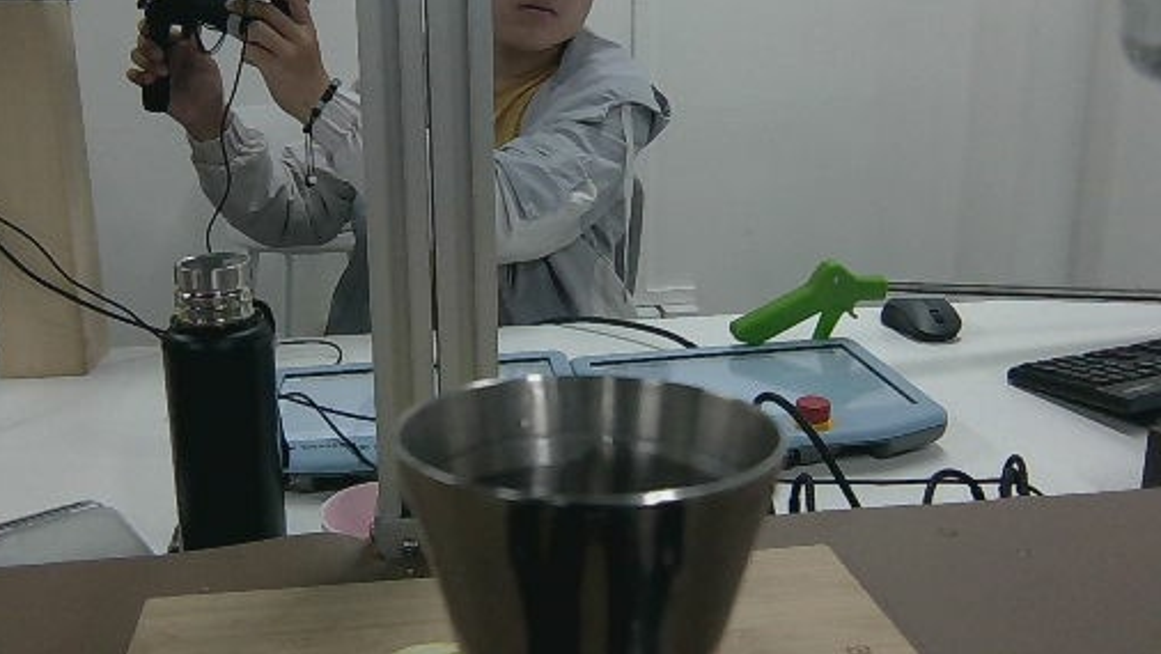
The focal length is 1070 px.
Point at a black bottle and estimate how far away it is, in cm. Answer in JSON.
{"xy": [219, 338], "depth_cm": 67.5}
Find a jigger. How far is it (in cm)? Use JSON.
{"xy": [590, 505], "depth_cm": 13.4}
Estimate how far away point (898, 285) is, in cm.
109.1
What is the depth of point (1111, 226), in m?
2.242
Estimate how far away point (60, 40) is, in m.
1.096
